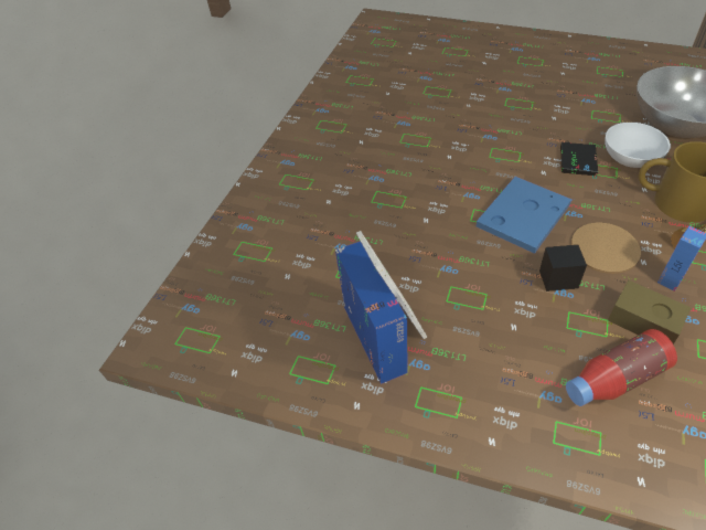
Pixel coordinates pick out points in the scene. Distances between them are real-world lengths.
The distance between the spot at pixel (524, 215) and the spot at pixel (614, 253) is 5.5 inches.
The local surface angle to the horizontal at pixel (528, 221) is 0 degrees.
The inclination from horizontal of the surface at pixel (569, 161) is 0 degrees.
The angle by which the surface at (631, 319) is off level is 89 degrees.
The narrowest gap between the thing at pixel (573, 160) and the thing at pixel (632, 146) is 0.7 inches.
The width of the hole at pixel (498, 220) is 0.8 inches.
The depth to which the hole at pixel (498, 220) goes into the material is 0.2 inches.
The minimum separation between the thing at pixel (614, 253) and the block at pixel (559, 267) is 0.8 inches.
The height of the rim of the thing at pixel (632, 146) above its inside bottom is 1.4 inches.
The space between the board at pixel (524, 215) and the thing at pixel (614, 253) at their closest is 1.2 inches.
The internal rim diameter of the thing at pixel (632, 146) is 3.8 inches.
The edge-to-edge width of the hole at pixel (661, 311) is 1.0 inches.
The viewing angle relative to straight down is 41 degrees.
